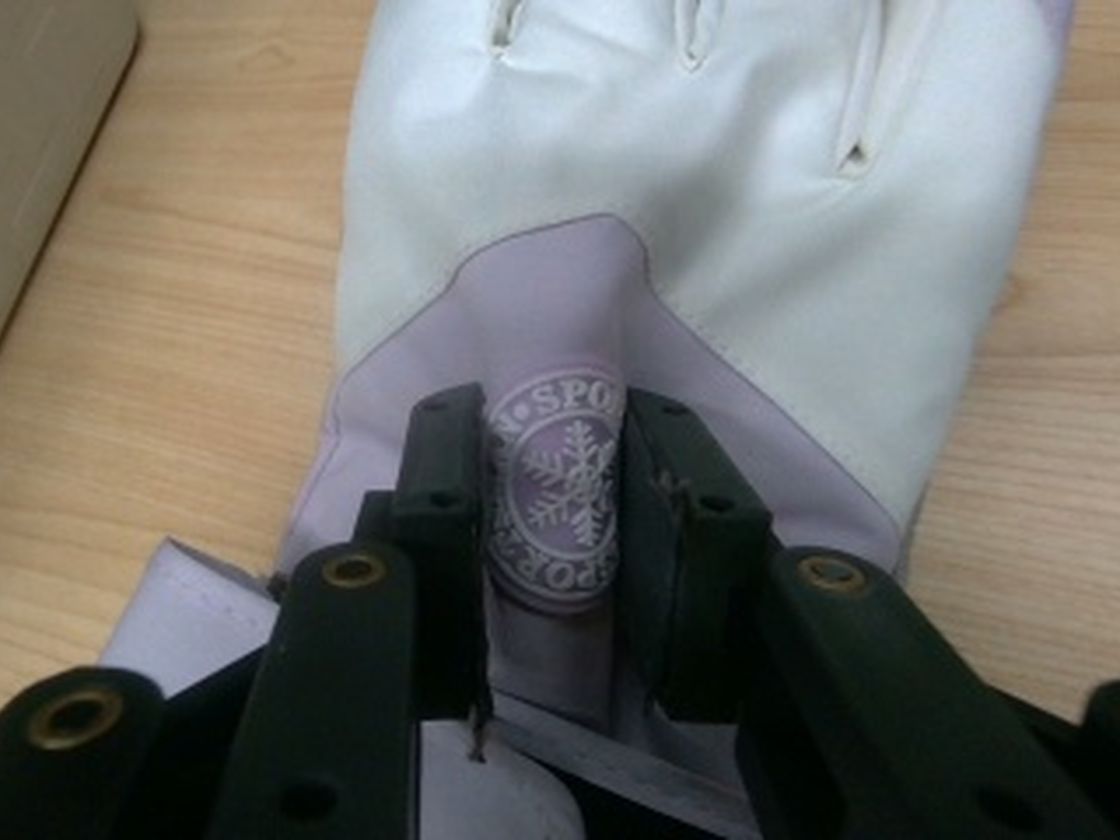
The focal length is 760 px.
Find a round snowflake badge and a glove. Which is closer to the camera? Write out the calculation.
Round snowflake badge: pixel (558, 418), depth ≈ 9.5 cm
Glove: pixel (687, 194), depth ≈ 12.1 cm
Compare the depths: 9.5 < 12.1
Answer: round snowflake badge
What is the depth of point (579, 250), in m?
0.105
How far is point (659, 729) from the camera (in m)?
0.089
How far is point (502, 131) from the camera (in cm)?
12.2
